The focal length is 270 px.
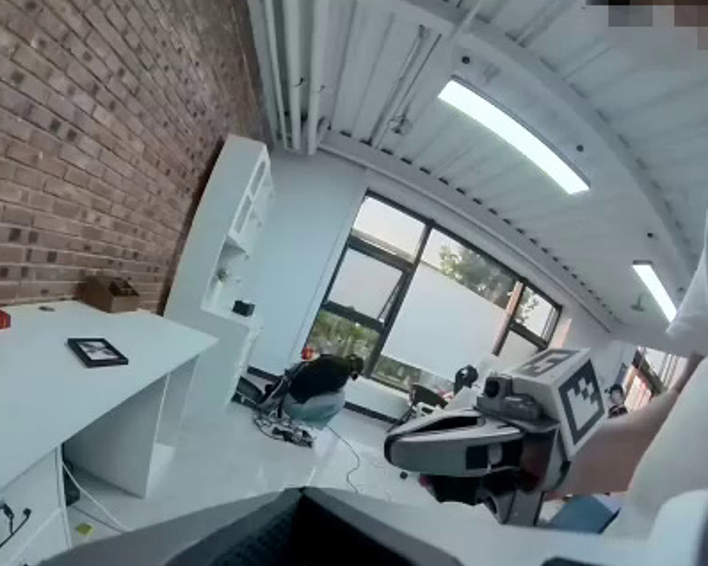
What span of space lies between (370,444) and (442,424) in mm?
2562

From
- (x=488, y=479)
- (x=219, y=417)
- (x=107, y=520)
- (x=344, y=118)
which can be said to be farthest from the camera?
(x=344, y=118)

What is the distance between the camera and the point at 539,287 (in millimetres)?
3959

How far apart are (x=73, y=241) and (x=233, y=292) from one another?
152.6 centimetres

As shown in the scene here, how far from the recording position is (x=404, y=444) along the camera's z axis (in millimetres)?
184

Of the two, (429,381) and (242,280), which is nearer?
(242,280)

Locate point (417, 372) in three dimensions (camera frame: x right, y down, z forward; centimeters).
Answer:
(89.0, 118.5, 355.2)

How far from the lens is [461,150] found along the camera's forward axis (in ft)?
8.50

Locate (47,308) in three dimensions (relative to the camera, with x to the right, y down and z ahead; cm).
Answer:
(-100.8, 1.4, 55.2)

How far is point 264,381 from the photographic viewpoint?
9.045ft

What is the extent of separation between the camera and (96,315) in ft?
2.32

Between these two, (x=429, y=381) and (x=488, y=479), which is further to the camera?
(x=429, y=381)

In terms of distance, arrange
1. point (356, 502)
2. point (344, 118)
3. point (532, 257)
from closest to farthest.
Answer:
point (356, 502) → point (344, 118) → point (532, 257)

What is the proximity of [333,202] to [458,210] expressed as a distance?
148.3cm

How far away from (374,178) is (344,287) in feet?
4.37

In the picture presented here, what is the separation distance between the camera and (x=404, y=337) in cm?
351.4

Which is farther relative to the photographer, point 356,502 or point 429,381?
point 429,381

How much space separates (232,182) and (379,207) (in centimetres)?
218.6

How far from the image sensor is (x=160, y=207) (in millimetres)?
1258

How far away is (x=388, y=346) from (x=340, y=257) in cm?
128.5

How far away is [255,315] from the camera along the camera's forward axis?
2469 millimetres

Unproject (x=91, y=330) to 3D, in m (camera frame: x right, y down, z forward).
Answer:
(-0.808, 0.101, 0.589)

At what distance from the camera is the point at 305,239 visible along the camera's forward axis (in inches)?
118.64
